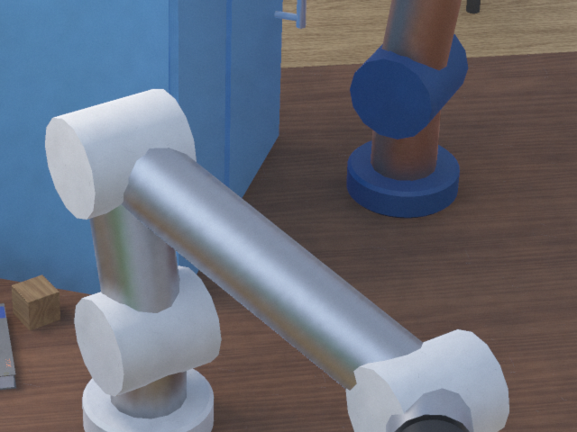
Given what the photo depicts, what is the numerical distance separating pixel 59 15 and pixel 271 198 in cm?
42.8

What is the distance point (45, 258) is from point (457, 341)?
56.0cm

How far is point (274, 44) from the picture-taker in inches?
91.51

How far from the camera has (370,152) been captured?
7.659 feet

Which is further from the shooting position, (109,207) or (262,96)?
(262,96)

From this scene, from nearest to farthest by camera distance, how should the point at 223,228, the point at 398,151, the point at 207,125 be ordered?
the point at 223,228 → the point at 207,125 → the point at 398,151

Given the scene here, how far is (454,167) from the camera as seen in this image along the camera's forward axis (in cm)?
231.2

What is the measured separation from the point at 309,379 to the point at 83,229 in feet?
0.922

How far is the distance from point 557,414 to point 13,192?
0.591m

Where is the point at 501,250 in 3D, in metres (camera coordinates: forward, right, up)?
(2.239, 0.231, -0.038)

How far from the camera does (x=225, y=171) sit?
2235mm

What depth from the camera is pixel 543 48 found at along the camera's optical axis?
4062 mm

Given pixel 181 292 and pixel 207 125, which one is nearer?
pixel 181 292

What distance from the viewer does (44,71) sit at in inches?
79.35

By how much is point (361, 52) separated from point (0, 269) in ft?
6.402

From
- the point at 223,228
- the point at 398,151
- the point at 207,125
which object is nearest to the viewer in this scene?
the point at 223,228

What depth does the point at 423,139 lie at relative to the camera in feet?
7.423

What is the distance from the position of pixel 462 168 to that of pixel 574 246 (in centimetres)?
19.0

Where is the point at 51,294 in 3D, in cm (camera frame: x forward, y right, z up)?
(208.8, -23.9, -8.0)

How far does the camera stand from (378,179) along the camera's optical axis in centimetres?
228.7

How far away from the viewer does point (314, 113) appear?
97.32 inches

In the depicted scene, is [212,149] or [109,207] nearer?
[109,207]

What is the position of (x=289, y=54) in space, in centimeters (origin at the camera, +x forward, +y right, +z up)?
(401.3, 0.3, 31.4)
